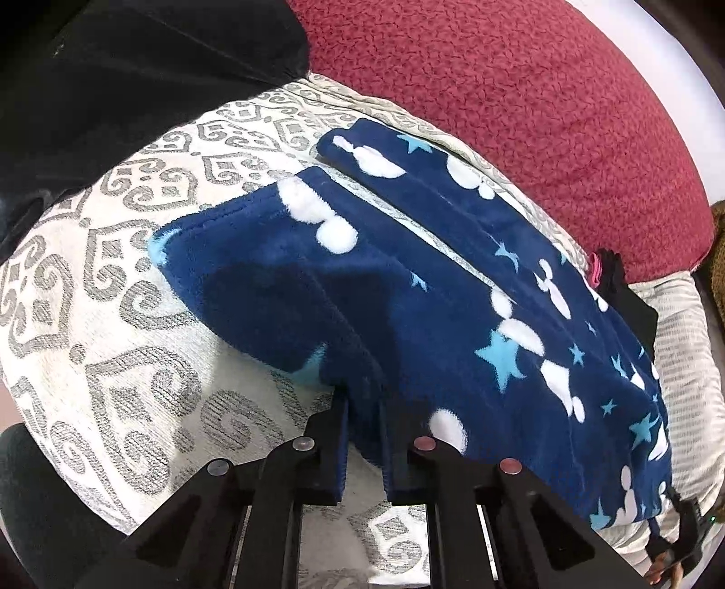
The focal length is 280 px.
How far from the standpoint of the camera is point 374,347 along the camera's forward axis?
0.460 ft

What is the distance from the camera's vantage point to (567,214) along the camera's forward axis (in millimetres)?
430

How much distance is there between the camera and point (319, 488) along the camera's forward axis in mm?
64

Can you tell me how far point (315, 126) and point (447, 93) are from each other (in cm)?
25.3

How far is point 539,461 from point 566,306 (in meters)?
0.251

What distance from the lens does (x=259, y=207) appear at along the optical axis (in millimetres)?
142

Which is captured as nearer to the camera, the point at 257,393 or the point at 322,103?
the point at 257,393

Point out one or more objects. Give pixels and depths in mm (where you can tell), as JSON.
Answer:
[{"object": "black garment", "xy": [113, 77]}, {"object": "pants", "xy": [431, 281], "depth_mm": 189}, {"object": "red textured cushion", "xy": [521, 113], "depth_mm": 334}]

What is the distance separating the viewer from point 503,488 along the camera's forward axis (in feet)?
0.187

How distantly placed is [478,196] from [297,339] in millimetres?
331

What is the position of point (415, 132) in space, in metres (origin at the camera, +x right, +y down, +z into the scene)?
(0.081, -0.288, 0.366)

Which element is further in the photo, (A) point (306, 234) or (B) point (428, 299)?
(B) point (428, 299)

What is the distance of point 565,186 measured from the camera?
15.43 inches

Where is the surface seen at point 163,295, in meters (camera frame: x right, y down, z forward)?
(-0.099, -0.010, 0.113)

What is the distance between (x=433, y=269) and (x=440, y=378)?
0.272 ft

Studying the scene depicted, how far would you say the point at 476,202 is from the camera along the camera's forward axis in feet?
1.067

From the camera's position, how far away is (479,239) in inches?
10.47

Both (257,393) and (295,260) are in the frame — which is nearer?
(257,393)
